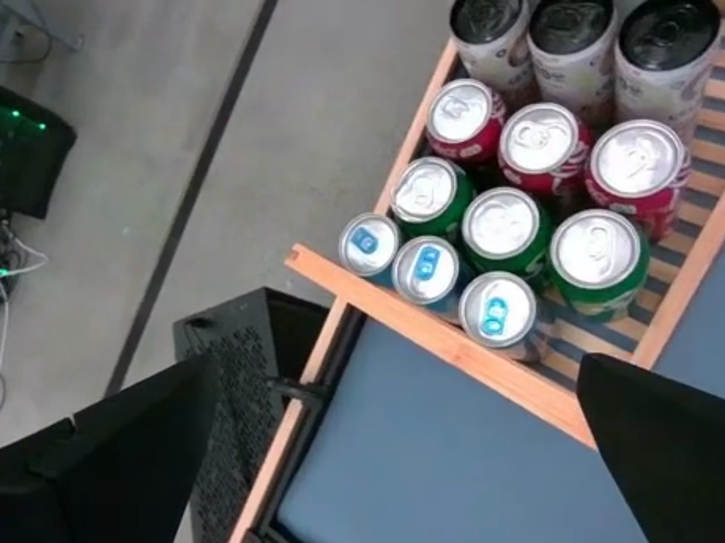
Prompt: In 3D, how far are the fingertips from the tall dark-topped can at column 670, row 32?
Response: ~0.326 meters

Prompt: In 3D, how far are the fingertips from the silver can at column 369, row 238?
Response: ~0.293 meters

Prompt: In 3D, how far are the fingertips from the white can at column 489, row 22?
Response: ~0.349 meters

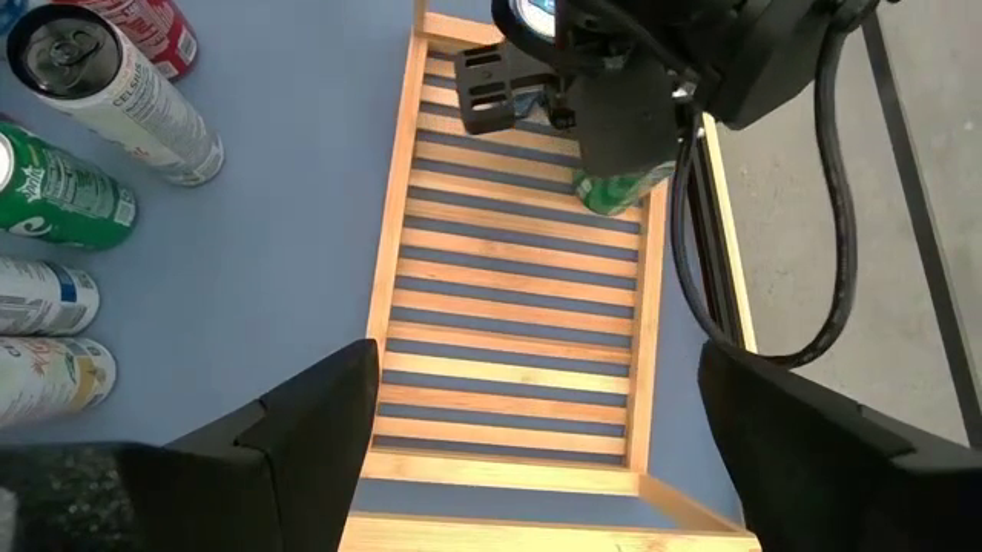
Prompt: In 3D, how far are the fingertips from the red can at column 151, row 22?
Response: ~0.423 meters

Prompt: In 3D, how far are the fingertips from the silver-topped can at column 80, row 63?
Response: ~0.318 meters

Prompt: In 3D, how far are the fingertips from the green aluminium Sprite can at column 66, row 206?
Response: ~0.367 meters

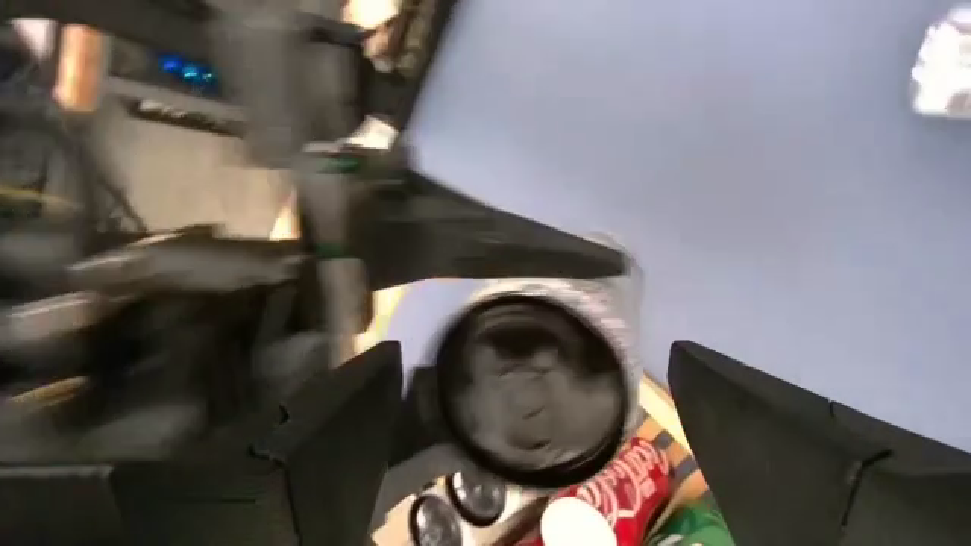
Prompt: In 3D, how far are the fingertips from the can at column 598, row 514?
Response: ~0.248 meters

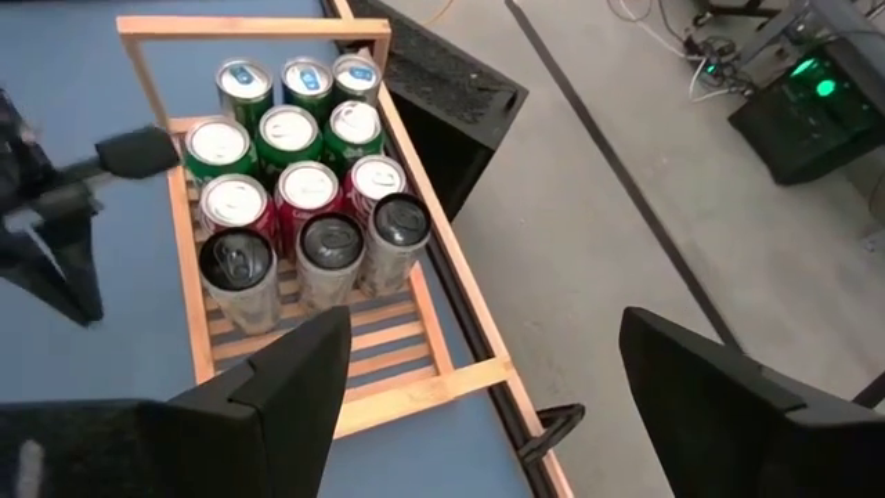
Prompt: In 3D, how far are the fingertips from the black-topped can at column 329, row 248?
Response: ~0.288 meters

